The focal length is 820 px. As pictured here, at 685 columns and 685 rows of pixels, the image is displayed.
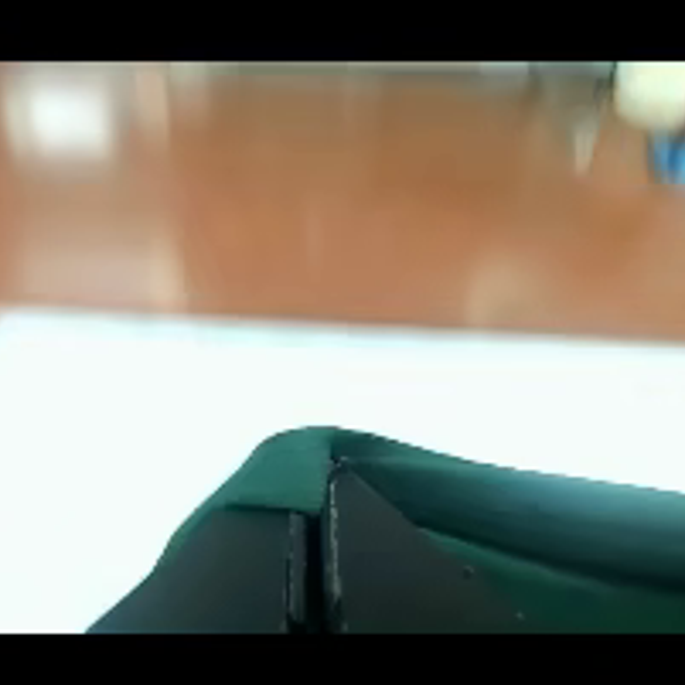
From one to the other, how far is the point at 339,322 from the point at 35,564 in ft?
1.234

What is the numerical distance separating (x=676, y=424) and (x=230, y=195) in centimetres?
54.8

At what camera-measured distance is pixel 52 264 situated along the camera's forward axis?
2.805 ft

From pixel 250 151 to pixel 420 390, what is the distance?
16.26 inches

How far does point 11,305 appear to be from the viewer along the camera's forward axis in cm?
80.8

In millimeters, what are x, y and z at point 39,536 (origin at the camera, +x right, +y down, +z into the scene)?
(-243, 156, 646)

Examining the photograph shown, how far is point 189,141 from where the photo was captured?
3.387 ft

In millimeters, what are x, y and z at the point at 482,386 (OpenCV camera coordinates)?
(138, 44, 814)

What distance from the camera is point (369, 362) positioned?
0.819m

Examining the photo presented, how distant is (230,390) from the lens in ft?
2.540

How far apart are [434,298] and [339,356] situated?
13.8 centimetres

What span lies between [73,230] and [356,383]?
363 millimetres

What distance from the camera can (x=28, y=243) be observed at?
0.872 meters

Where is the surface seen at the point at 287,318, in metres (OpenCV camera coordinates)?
(-0.056, -0.025, 0.845)

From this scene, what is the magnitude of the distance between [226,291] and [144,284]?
8.5cm

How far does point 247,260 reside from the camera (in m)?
0.897

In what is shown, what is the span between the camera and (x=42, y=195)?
92.8 centimetres

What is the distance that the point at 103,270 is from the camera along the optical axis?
859 millimetres
